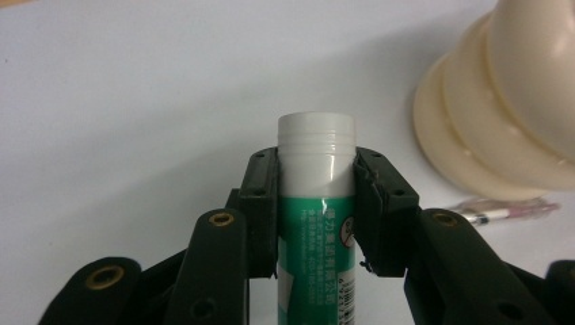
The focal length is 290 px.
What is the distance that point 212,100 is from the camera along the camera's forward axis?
0.607ft

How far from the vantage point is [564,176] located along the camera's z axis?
12.9cm

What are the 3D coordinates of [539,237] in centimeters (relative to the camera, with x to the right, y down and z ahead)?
(15.8, 4.7, 18.2)

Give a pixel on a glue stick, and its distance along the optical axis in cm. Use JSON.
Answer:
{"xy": [316, 203], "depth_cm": 7.7}

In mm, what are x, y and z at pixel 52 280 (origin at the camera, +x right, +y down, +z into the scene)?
(-120, 61, 149)

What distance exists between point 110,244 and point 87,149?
0.06 m

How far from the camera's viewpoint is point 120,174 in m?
0.17

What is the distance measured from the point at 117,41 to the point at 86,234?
12.3 cm

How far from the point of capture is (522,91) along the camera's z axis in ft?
0.38

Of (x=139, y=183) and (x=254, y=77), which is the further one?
(x=254, y=77)

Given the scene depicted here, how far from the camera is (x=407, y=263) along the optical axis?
6.7 cm

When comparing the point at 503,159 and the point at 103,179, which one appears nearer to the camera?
the point at 503,159

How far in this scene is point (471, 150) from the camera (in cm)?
15.4

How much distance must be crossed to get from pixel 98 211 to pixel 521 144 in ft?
0.70

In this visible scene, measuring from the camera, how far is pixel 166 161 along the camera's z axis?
0.17m

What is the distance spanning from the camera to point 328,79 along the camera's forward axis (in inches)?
7.78

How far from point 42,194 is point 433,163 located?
22.5cm

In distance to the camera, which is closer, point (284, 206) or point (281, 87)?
point (284, 206)
